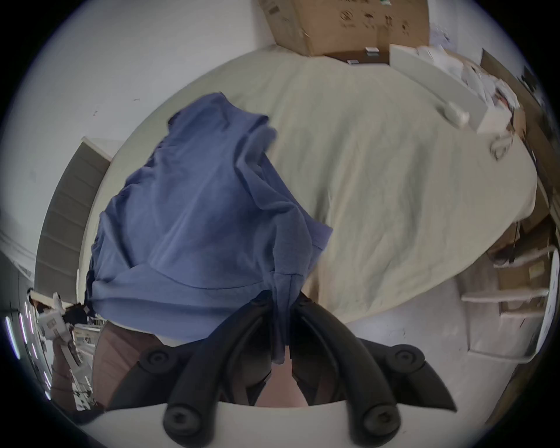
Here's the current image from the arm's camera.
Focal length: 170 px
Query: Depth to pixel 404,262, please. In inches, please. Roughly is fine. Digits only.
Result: 4
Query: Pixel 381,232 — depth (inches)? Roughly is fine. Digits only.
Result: 5
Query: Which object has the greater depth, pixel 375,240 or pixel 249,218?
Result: pixel 249,218
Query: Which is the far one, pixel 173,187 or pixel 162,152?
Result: pixel 162,152
